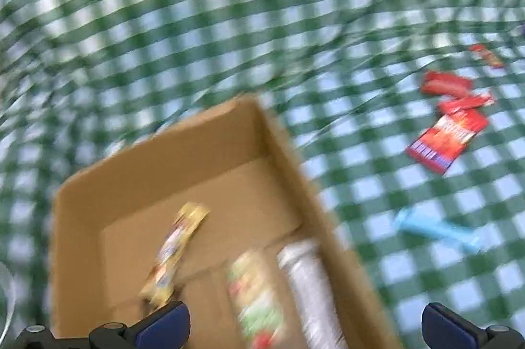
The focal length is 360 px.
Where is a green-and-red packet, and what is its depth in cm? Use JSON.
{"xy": [256, 306], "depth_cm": 33.8}
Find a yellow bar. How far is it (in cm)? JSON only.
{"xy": [177, 249], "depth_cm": 39.2}
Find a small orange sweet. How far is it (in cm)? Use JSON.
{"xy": [487, 55], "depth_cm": 55.6}
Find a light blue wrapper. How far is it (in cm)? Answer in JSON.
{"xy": [436, 229], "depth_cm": 40.9}
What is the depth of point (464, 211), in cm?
41.8
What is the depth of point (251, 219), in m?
0.427
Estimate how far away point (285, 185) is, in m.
0.442
